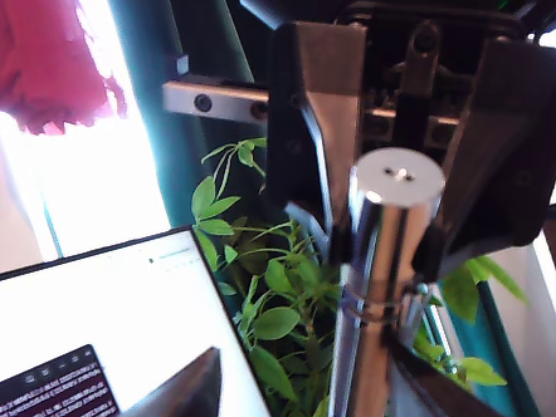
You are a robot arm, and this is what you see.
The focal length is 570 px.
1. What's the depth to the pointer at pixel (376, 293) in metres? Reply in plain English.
It's roughly 0.126 m from the lens.
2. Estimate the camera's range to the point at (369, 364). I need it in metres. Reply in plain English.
Close to 0.135 m.
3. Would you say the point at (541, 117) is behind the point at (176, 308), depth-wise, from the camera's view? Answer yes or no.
no
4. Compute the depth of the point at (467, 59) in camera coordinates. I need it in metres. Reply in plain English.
It's 0.190 m away.
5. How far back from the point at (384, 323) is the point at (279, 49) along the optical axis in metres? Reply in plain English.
About 0.048 m.
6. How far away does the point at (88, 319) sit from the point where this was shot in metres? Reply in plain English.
0.444 m or so.
